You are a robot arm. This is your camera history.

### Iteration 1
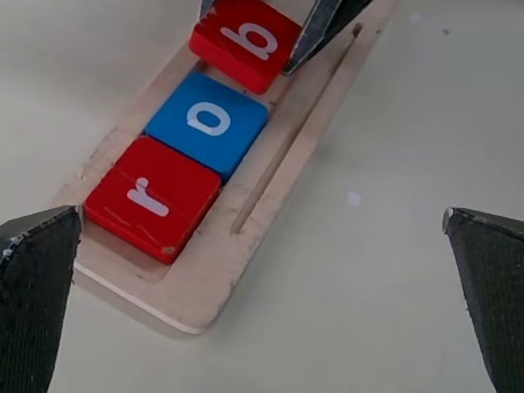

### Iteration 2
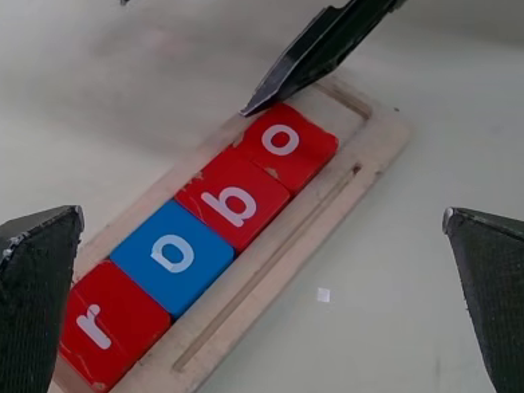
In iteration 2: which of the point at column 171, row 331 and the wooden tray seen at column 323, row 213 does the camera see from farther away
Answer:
wooden tray seen at column 323, row 213
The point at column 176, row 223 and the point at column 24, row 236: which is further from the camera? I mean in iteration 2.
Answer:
point at column 176, row 223
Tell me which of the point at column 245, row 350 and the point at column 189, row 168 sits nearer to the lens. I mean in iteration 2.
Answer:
point at column 245, row 350
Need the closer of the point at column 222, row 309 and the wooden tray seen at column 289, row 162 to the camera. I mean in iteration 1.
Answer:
point at column 222, row 309
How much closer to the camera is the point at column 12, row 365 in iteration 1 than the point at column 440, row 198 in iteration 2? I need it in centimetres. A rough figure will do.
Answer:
15
